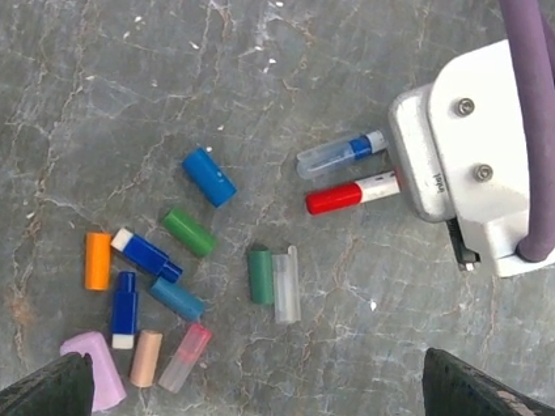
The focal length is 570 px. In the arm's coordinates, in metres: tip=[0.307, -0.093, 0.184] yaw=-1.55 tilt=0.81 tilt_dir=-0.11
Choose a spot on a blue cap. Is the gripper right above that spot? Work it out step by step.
Blue cap: pixel (202, 169)
Spot straight below the gripper: (216, 301)
Offset right in the picture ≈ -0.008 m
Offset up in the picture ≈ 0.072 m
Picture right, in the arm's axes = (cos(yaw), sin(yaw)) = (cos(-1.55), sin(-1.55)) = (0.021, -1.000)
Picture up, in the arm's axes = (-sin(yaw), cos(yaw)) = (1.000, 0.021)
Move = offset right · picture right + offset up · picture up = -0.008 · (0.021, -1.000) + 0.072 · (1.000, 0.021) = (0.072, 0.010) m
New position = tip + move = (0.307, -0.093) + (0.072, 0.010) = (0.379, -0.083) m
Distance to move = √(0.072² + 0.010²) = 0.073 m
Lined up (within 0.02 m)? 0.073 ≥ 0.02, so no
